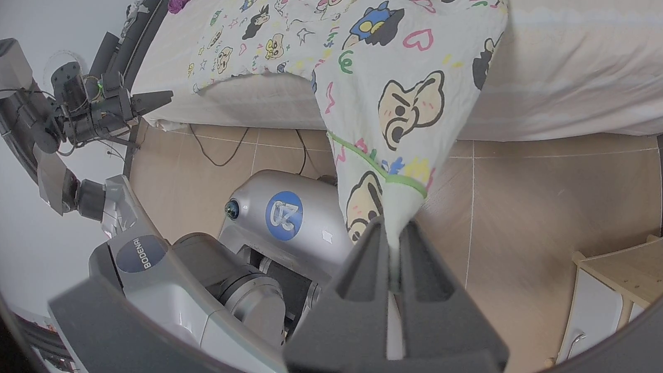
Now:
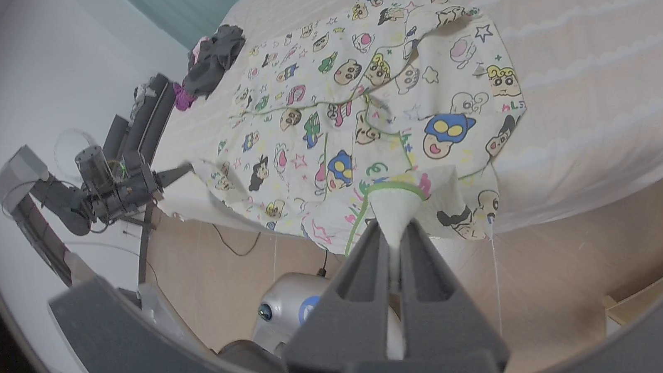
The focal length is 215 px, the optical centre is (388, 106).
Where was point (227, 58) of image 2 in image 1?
out of view
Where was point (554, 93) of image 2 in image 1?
out of view
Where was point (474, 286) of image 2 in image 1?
[449, 211]
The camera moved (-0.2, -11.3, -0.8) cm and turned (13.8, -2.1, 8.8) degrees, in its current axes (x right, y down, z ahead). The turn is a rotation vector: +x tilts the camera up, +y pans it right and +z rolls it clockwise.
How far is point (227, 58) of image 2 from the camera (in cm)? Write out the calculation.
In image 1: out of view, so can't triangulate
Estimated depth ≈ 63.4 cm
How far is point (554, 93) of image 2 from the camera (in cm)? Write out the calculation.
In image 1: out of view, so can't triangulate
Estimated depth ≈ 19.8 cm
